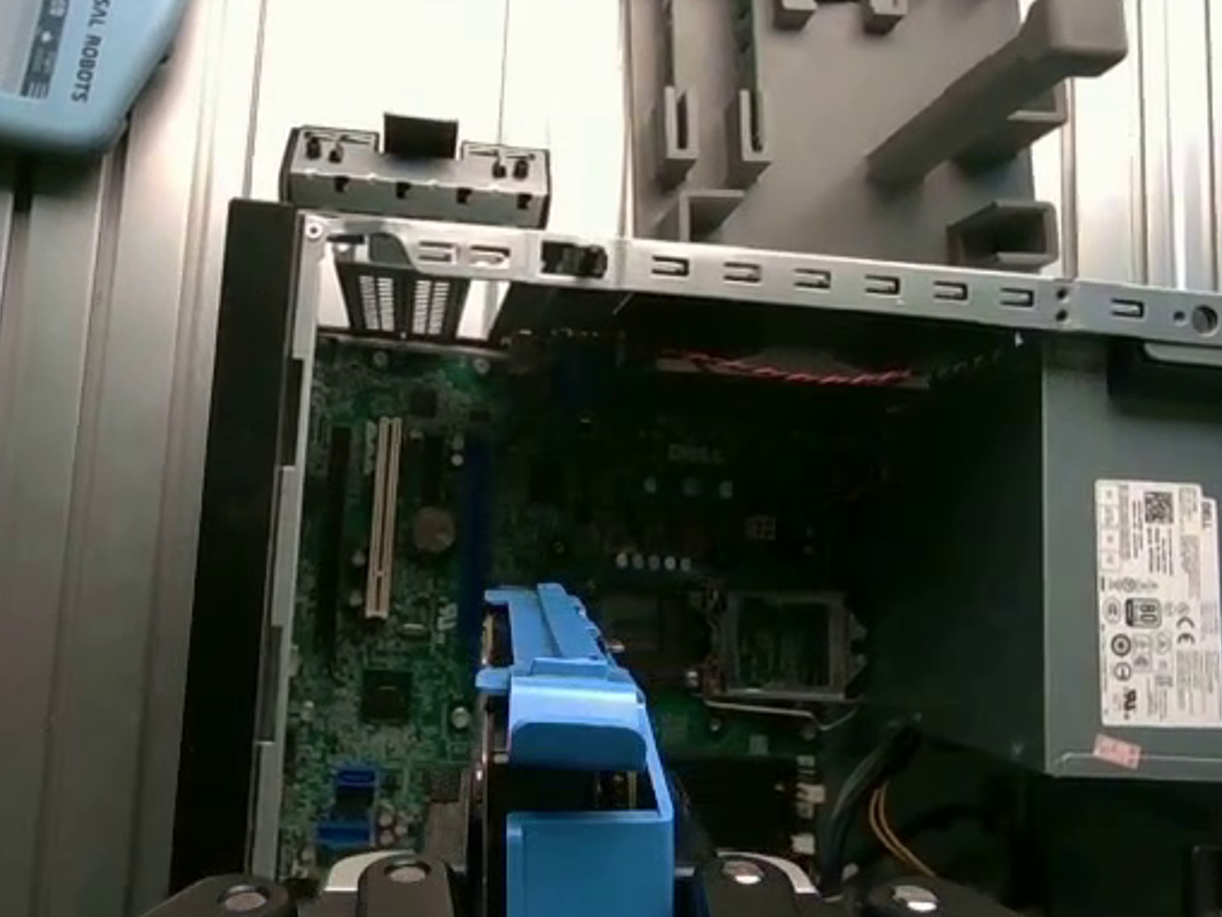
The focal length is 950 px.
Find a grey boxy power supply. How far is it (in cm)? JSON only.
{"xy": [1148, 567], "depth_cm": 30.1}
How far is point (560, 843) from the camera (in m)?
0.115
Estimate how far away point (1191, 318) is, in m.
0.299
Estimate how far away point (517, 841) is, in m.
0.114
